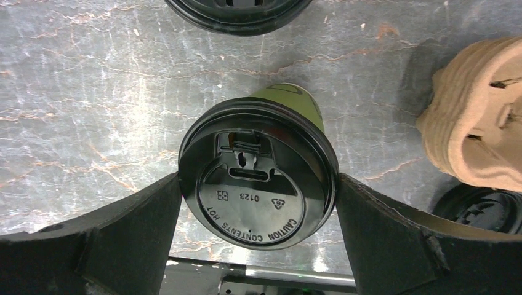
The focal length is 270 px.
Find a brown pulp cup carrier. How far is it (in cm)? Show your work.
Pixel: (470, 121)
Edges: (469, 46), (469, 184)
Span in pixels = 184 - 46 = 138 px
Actual span ≈ 10.1 cm
Distance from the camera = focal length × actual span / span in pixels = 270 × 10.1 / 138 = 19.8 cm
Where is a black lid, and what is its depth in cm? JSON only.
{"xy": [242, 18], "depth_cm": 11.5}
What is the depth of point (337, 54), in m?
0.234
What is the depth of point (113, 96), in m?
0.234
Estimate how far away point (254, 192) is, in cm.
13.4
